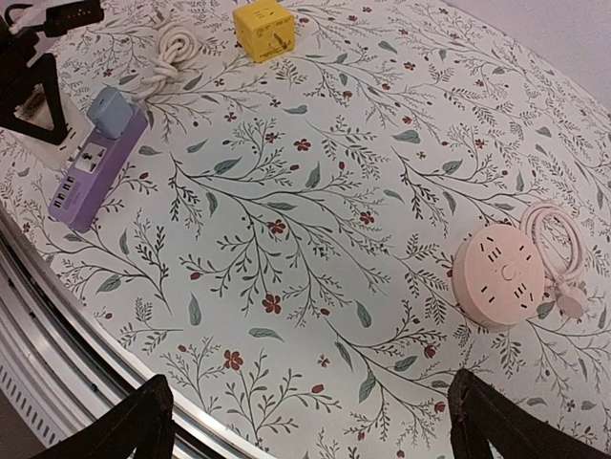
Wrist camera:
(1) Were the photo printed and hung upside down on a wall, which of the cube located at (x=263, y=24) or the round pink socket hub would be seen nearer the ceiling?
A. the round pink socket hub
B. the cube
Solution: A
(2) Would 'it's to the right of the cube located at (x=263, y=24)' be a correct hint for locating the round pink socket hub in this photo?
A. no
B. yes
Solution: B
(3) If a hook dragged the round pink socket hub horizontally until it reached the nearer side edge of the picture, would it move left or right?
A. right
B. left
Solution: A
